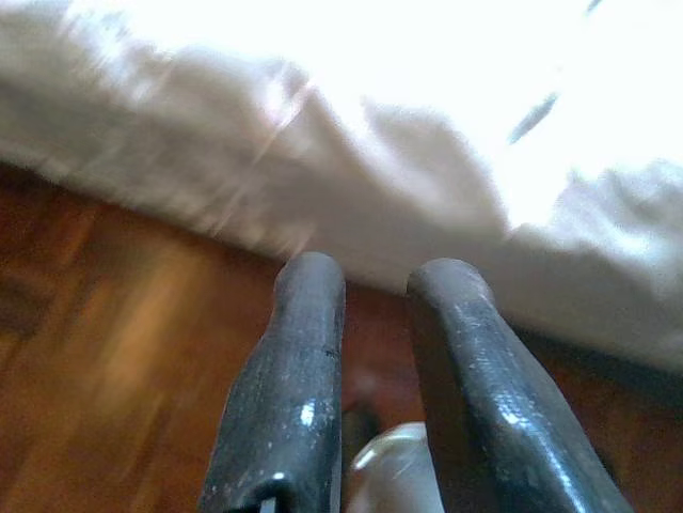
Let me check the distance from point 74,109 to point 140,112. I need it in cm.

5.8 cm

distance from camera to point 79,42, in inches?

12.3 in

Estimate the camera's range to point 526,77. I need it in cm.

31.0 cm

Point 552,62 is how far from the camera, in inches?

12.3 in

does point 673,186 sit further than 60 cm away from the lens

Nope

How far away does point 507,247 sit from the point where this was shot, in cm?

30.4 cm

